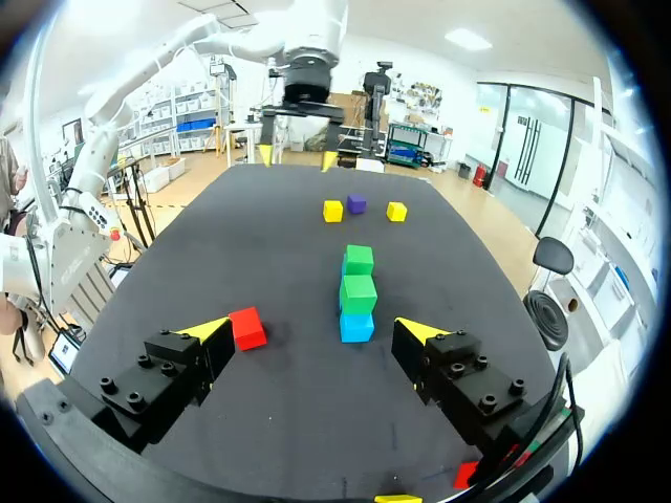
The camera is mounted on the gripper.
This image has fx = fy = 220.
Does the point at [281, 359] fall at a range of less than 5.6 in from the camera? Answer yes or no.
no
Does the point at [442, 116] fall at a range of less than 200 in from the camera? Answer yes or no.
yes
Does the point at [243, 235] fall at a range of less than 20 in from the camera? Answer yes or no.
yes
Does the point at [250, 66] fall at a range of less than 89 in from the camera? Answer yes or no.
no
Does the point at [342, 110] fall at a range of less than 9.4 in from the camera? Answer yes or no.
no
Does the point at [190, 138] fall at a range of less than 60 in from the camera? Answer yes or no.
no
